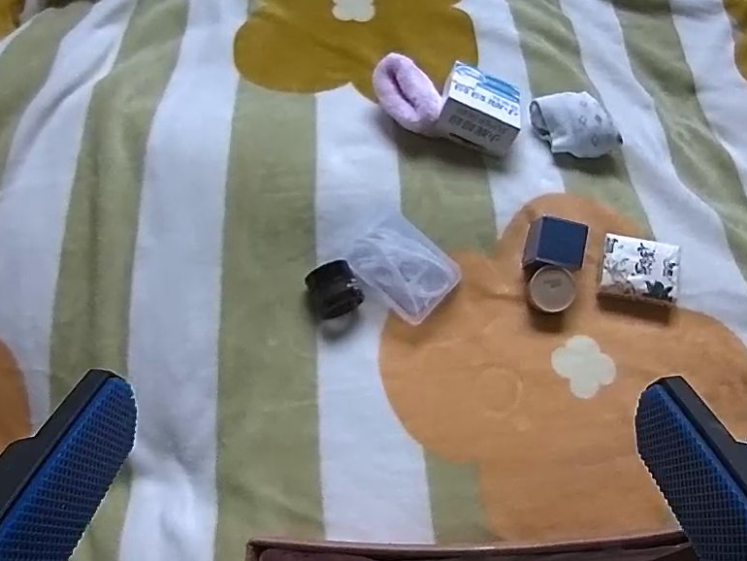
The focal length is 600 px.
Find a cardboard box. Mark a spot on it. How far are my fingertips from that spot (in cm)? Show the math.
Where the fingertips would meet: at (388, 365), depth ≈ 13.1 cm
Cardboard box: at (481, 107), depth ≈ 47.3 cm
Forward = object depth − fingertip depth = 47.3 − 13.1 = 34.2 cm
Right of the fingertips ≈ 7.4 cm
Down from the fingertips ≈ -11.7 cm
Total distance = √(forward² + right² + down²) = √(34.2² + 7.4² + (-11.7)²) = 36.9 cm
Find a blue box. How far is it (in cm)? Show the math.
Position in the image: (557, 243)
Edges: (525, 242), (585, 248)
Size in the image = √((585 − 525)² + (248 − 242)²) = 60 px
True size ≈ 4.5 cm
Distance = focal length × true size ÷ size in the image = 600 × 4.5 ÷ 60 = 45.0 cm
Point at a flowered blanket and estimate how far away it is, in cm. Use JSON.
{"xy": [131, 129], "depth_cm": 46.4}
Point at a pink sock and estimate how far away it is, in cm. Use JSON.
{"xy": [405, 89], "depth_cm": 49.5}
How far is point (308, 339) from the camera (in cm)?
42.1
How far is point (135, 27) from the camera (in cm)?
57.7
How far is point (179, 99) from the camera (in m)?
0.51
